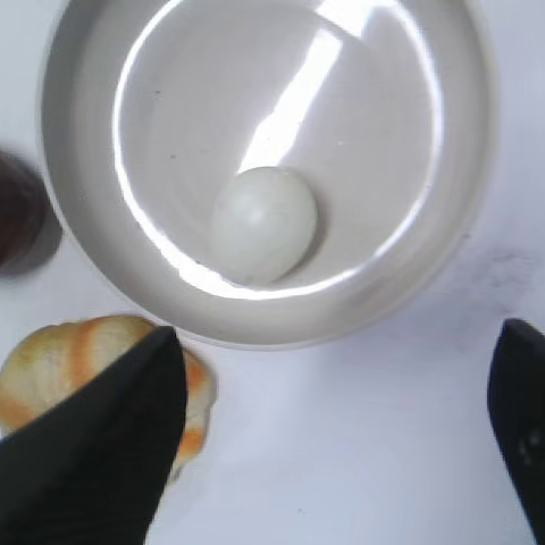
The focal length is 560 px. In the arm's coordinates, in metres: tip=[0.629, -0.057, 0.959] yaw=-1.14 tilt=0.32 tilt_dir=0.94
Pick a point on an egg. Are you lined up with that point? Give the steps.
Egg: at (266, 225)
Spot straight below the gripper: (383, 258)
Error right in the image ≈ -0.052 m
Error up in the image ≈ 0.018 m
Image right, in the arm's axes = (cos(yaw), sin(yaw)) = (cos(-1.14), sin(-1.14)) = (0.418, -0.909)
Image up, in the arm's axes = (-sin(yaw), cos(yaw)) = (0.909, 0.418)
Move = error right × image right + error up × image up = -0.052 × (0.418, -0.909) + 0.018 × (0.909, 0.418) = (-0.005, 0.055) m
Goal = tip + move = (0.629, -0.057) + (-0.005, 0.055) = (0.624, -0.002) m
Length of the move = √((-0.005)² + 0.055²) = 0.055 m
Lined up (within 0.02 m)? 0.055 ≥ 0.02, so no
